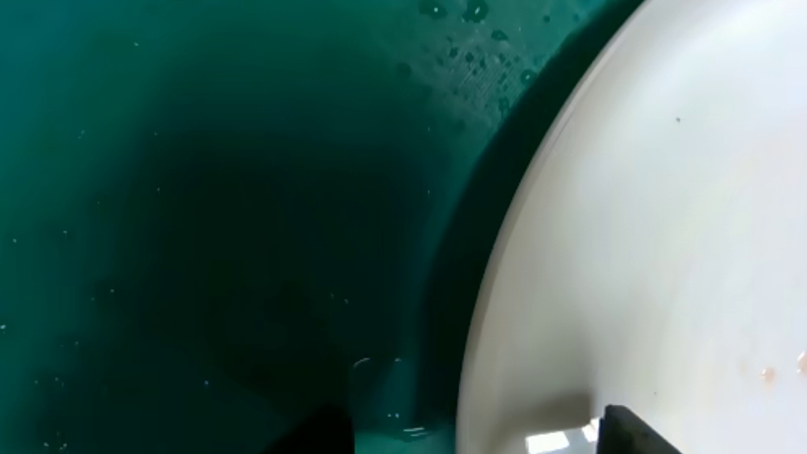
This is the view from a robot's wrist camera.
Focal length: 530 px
How much left-right adjustment before the fingers are lined up with the plate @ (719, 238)?
Answer: 0.047 m right
Along the gripper's forward direction, how far do the fingertips have left to the plate?
Answer: 0.019 m
